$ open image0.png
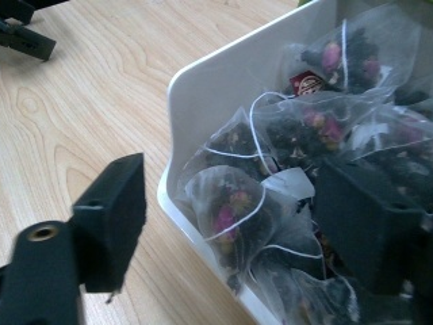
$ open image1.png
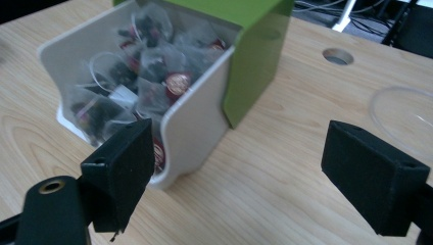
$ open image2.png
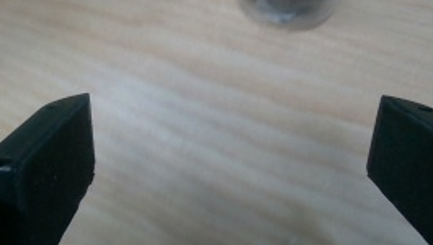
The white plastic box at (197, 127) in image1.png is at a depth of 7.1 in.
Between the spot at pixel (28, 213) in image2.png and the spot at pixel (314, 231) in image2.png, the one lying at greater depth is the spot at pixel (314, 231) in image2.png.
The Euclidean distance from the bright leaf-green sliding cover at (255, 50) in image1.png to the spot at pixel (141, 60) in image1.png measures 4.1 in.
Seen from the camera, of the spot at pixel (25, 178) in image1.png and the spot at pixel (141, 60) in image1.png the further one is the spot at pixel (25, 178) in image1.png.
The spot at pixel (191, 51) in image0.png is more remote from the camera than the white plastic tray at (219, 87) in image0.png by 7.3 in.
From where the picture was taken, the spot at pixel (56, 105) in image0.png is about 10.5 in away.
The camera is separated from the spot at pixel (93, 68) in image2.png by 6.1 in.
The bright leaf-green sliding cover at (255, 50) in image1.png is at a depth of 8.1 in.
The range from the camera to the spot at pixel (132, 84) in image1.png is 8.1 in.
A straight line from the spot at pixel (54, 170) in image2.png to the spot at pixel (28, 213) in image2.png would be 0.4 in long.
